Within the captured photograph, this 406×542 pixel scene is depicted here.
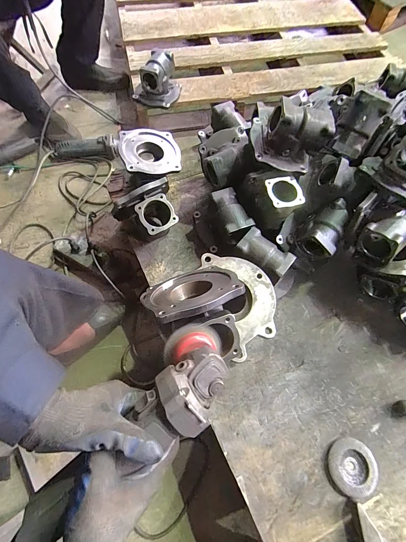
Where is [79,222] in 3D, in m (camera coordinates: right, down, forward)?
(-0.411, -0.160, 0.922)

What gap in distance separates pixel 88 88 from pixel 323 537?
5.434ft

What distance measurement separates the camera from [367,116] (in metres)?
0.623

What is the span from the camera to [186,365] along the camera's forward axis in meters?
0.332

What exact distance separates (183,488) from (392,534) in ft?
1.362

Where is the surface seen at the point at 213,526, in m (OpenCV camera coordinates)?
(0.024, 0.566, 0.617)

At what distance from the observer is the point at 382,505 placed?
531 mm

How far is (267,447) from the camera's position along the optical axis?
1.834ft

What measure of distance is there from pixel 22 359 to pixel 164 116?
1.133 metres

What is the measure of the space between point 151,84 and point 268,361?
948 millimetres

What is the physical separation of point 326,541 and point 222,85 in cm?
131.1

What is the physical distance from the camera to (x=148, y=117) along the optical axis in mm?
1125

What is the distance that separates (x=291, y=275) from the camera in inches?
28.00

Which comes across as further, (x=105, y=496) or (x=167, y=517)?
(x=167, y=517)

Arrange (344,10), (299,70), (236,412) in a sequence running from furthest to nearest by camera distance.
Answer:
(344,10) → (299,70) → (236,412)

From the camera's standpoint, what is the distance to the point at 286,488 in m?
0.529

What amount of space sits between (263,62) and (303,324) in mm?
1153

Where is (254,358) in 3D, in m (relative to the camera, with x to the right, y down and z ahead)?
(0.116, 0.198, 0.631)

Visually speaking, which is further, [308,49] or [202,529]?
[308,49]

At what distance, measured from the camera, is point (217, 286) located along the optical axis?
44.9 centimetres

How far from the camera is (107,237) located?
89.9 centimetres

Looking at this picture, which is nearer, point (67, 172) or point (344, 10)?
point (67, 172)

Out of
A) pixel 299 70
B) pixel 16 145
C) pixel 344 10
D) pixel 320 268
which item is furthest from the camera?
pixel 344 10
